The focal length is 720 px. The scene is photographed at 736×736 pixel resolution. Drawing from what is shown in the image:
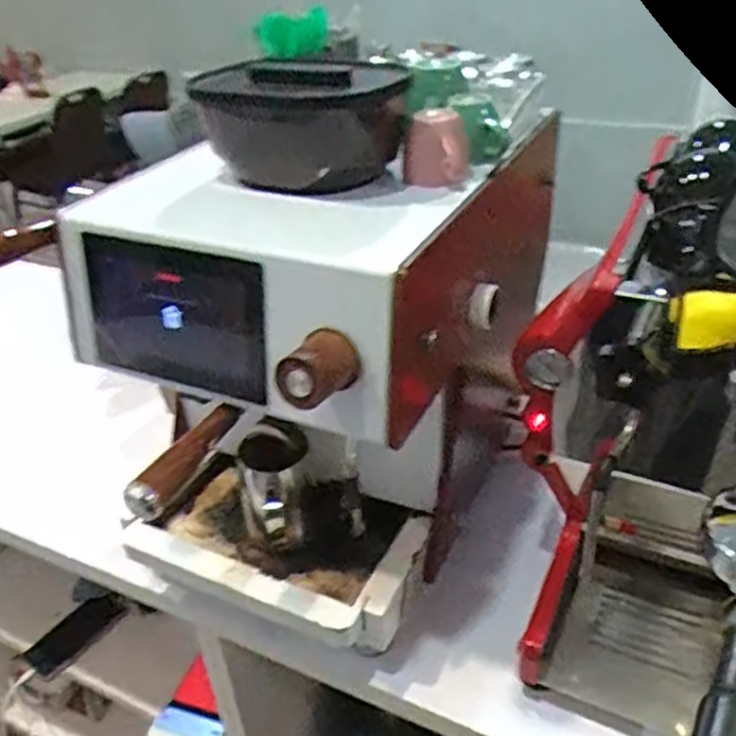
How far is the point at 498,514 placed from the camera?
0.855 m

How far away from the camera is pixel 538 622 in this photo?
665 millimetres

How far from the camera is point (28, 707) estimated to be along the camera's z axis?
1526mm

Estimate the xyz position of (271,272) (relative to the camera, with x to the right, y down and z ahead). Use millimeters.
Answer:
(-77, -76, 573)

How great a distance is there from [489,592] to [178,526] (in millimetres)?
353

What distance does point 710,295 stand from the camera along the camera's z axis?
0.564 meters

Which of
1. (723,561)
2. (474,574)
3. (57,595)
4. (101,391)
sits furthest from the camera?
(57,595)

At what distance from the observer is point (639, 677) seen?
0.680m

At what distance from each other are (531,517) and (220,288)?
1.589 ft

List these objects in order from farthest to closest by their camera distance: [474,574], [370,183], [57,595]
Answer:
[57,595], [474,574], [370,183]

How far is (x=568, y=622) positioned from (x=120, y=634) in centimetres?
87.4

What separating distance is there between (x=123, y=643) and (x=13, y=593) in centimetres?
32.2

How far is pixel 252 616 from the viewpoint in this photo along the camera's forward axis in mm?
721

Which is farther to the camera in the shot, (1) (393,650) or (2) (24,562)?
(2) (24,562)

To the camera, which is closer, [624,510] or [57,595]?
[624,510]

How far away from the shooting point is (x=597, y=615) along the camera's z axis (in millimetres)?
713

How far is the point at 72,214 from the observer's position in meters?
0.673

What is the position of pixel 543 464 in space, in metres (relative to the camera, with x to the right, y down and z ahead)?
(0.178, 0.098, 0.726)

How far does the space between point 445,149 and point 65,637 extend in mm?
1122

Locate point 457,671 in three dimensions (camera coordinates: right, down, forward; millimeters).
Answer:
(89, 303, 717)

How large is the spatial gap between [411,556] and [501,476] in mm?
226

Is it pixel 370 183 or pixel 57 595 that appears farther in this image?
pixel 57 595

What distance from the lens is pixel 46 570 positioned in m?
1.404
